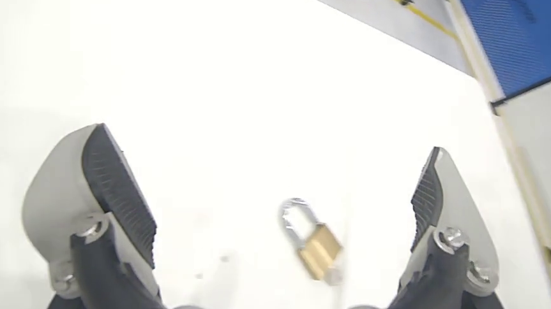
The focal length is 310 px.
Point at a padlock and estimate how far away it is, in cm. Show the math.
Location: (318, 251)
Opposite edges: (289, 199), (337, 279)
Apparent size = √((337 - 289)² + (279 - 199)²) = 93 px
Real size ≈ 9.5 cm
Depth = focal length · real size / apparent size = 310 · 9.5 / 93 = 31.7 cm
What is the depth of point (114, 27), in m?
0.254
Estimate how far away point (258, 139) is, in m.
0.303
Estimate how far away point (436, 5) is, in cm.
320.5
